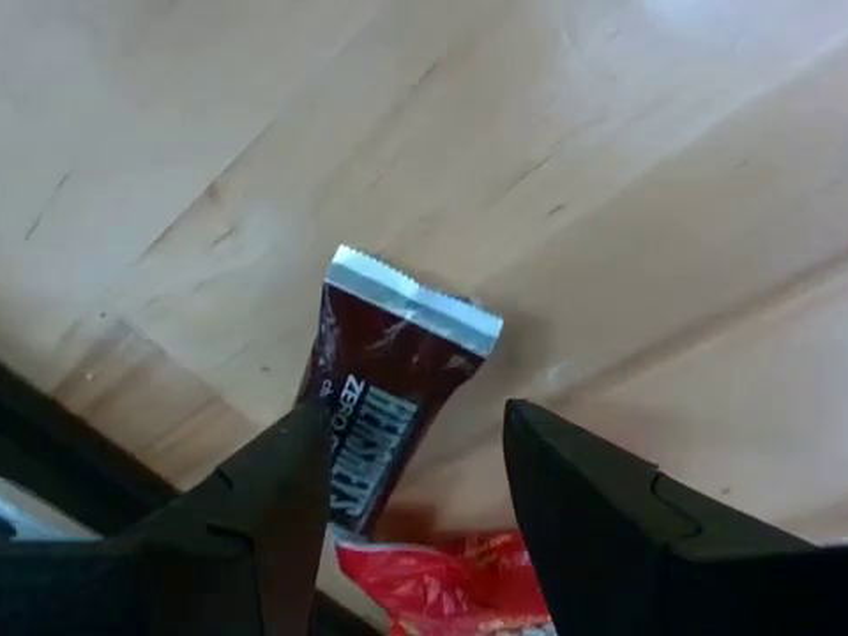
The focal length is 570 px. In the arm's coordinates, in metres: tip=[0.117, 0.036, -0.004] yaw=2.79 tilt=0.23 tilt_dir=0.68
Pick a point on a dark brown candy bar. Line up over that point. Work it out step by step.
Dark brown candy bar: pixel (391, 398)
Where the gripper would land: (420, 423)
Offset right in the image ≈ -0.006 m
Offset up in the image ≈ 0.007 m
Image right, in the arm's axes = (cos(yaw), sin(yaw)) = (cos(2.79), sin(2.79)) = (-0.939, 0.344)
Image up, in the arm's axes = (-sin(yaw), cos(yaw)) = (-0.344, -0.939)
Move = offset right × image right + offset up × image up = -0.006 × (-0.939, 0.344) + 0.007 × (-0.344, -0.939) = (0.003, -0.009) m
Target = tip + move = (0.117, 0.036) + (0.003, -0.009) = (0.120, 0.027) m
Distance to move = √(0.003² + (-0.009)²) = 0.009 m
Lined up before moving (within 0.02 m)? 0.009 < 0.02, so yes
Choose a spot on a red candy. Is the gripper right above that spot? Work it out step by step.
Red candy: pixel (449, 575)
Where the gripper would land: (420, 423)
Offset right in the image ≈ 0.009 m
Offset up in the image ≈ -0.044 m
Image right, in the arm's axes = (cos(yaw), sin(yaw)) = (cos(2.79), sin(2.79)) = (-0.939, 0.344)
Image up, in the arm's axes = (-sin(yaw), cos(yaw)) = (-0.344, -0.939)
Move = offset right × image right + offset up × image up = 0.009 × (-0.939, 0.344) + (-0.044) × (-0.344, -0.939) = (0.007, 0.044) m
Target = tip + move = (0.117, 0.036) + (0.007, 0.044) = (0.124, 0.080) m
Distance to move = √(0.007² + 0.044²) = 0.045 m
Lined up (within 0.02 m)? 0.045 ≥ 0.02, so no
